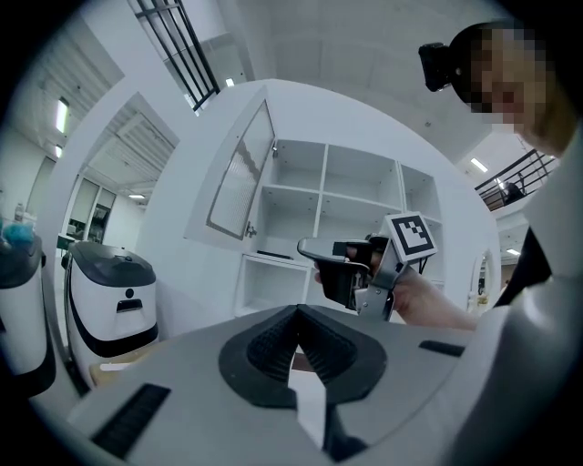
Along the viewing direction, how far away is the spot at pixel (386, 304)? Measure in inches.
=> Approximately 5.8 inches.
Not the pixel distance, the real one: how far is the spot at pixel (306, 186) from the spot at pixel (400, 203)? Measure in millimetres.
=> Estimated: 551 millimetres.
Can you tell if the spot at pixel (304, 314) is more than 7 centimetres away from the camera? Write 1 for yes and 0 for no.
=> 1
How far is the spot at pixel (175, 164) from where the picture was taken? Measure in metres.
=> Approximately 1.045 metres.
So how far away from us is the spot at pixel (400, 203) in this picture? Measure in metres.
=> Maybe 0.564 metres.
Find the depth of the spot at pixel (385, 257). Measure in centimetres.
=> About 14.2 centimetres from the camera.
